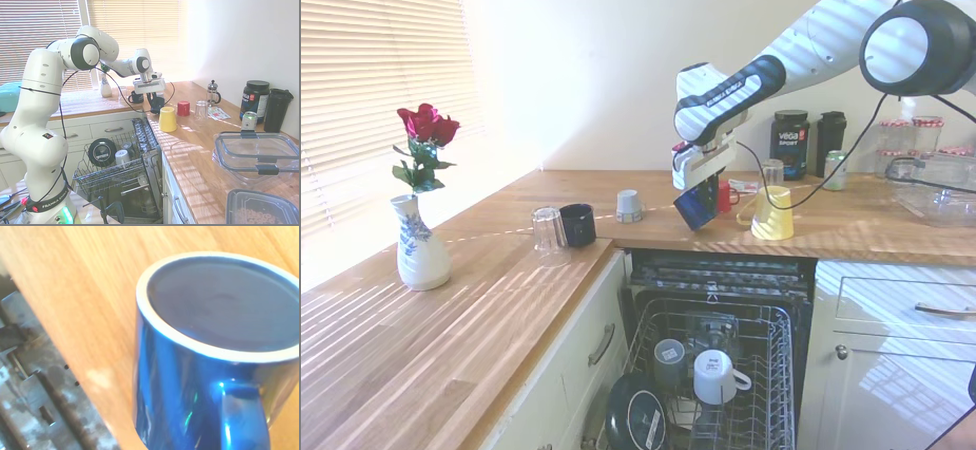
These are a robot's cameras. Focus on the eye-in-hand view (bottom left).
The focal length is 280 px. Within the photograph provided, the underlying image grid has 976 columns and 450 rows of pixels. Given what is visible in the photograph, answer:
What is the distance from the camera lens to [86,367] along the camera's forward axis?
197 millimetres
